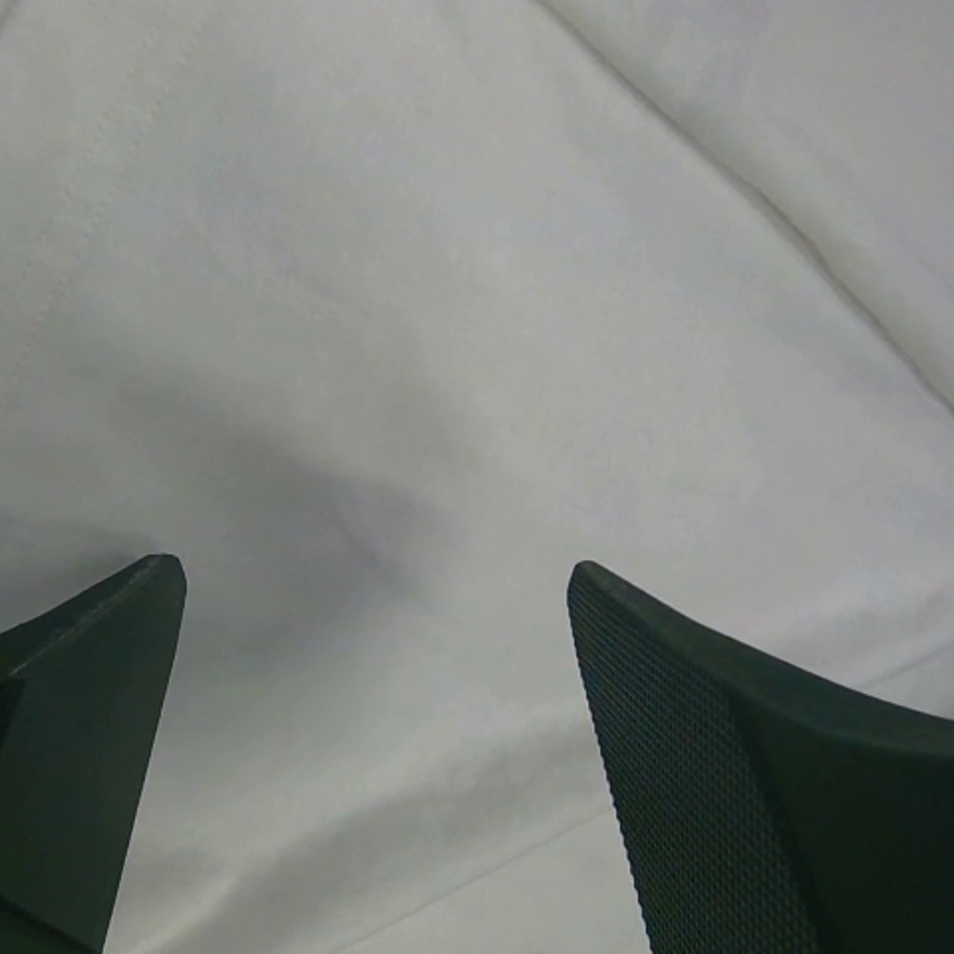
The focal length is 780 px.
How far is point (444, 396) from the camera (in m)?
0.175
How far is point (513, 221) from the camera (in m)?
0.170
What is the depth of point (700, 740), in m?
0.088
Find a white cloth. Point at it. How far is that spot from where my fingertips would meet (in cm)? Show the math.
Where the fingertips would meet: pixel (368, 578), depth ≈ 14.9 cm
White cloth: pixel (340, 303), depth ≈ 16.0 cm
Forward = object depth - fingertip depth = 16.0 - 14.9 = 1.1 cm
Right of the fingertips ≈ -0.6 cm
Down from the fingertips ≈ -5.5 cm
Distance = sqrt(forward^2 + right^2 + down^2) = sqrt(1.1^2 + (-0.6)^2 + (-5.5)^2) = 5.6 cm
